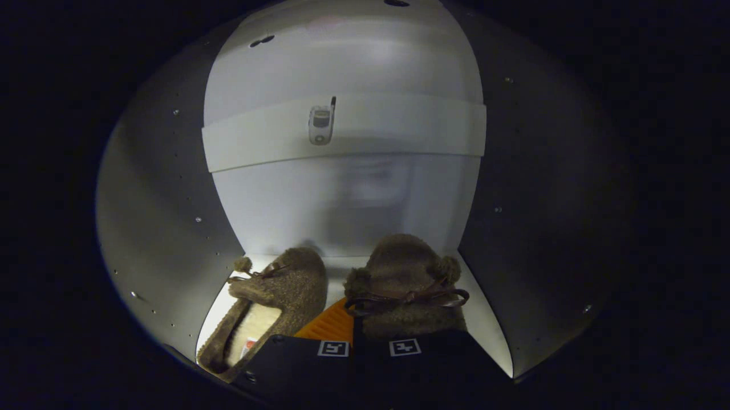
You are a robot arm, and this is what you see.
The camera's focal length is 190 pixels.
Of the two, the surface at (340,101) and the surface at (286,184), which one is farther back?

The surface at (286,184).

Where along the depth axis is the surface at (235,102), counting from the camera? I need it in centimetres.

12.7 cm.

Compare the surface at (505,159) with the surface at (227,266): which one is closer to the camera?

The surface at (505,159).

